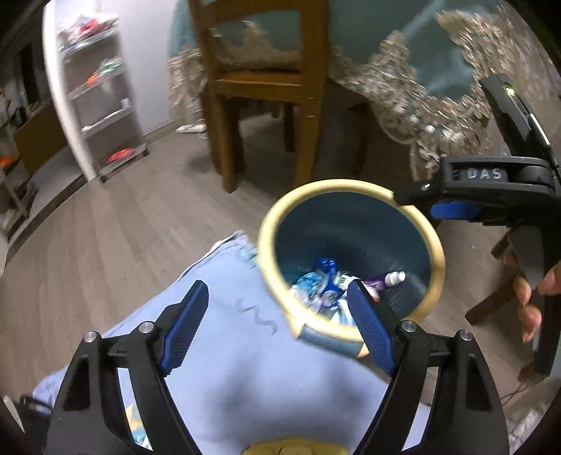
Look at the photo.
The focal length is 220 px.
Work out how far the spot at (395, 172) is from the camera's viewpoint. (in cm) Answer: About 81.9 cm
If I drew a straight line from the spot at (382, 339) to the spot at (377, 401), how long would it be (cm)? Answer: About 17.0 cm
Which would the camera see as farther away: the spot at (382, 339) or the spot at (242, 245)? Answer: The spot at (242, 245)
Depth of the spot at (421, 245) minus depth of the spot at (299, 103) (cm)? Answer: About -9.5 cm
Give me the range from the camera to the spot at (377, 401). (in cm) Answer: About 15.2 cm
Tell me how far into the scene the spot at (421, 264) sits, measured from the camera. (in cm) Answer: About 27.4 cm
